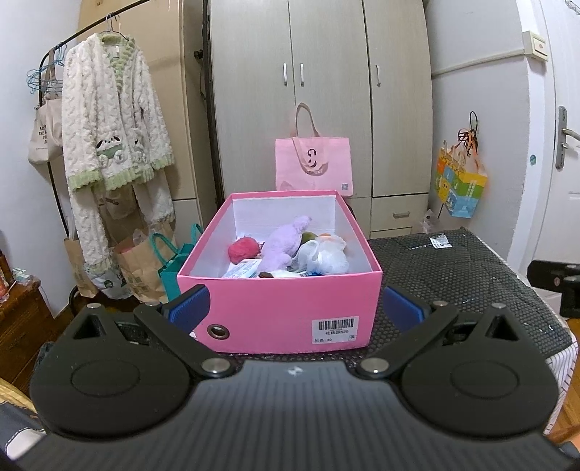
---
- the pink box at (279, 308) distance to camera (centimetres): 25.5
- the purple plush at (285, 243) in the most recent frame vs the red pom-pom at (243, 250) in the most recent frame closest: purple plush
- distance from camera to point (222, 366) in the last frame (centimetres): 6.0
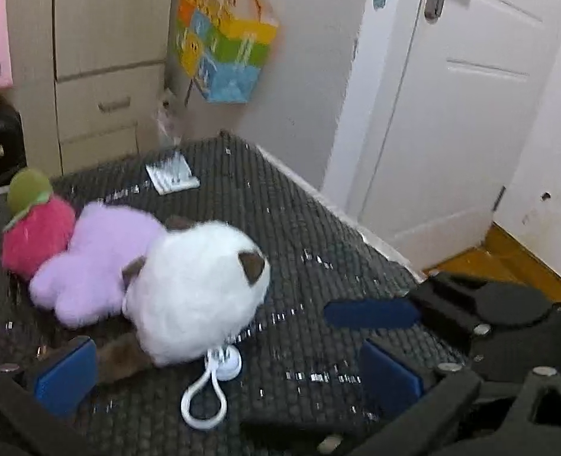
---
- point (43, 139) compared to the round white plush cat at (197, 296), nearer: round white plush cat at (197, 296)
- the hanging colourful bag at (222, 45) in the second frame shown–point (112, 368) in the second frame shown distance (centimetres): 73.9
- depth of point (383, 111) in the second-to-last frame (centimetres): 113.5
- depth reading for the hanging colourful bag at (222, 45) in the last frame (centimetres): 81.9
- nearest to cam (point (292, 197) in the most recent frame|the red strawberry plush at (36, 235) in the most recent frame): red strawberry plush at (36, 235) in the most recent frame
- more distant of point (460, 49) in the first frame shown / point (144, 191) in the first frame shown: point (144, 191) in the first frame shown
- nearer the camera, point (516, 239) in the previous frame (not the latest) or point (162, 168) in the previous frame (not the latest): point (516, 239) in the previous frame (not the latest)
